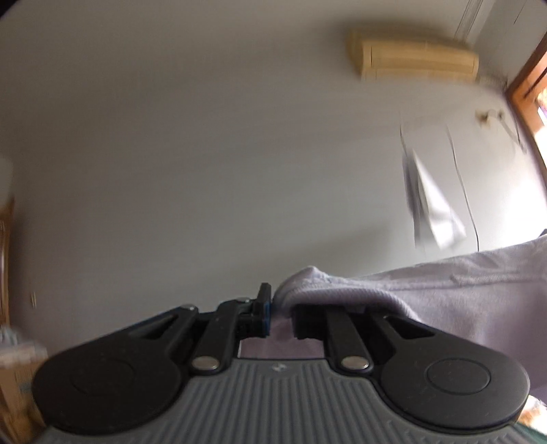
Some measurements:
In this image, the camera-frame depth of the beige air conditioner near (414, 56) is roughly 973 millimetres.
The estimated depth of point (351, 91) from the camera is 1076 millimetres.
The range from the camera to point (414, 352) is 60 millimetres.
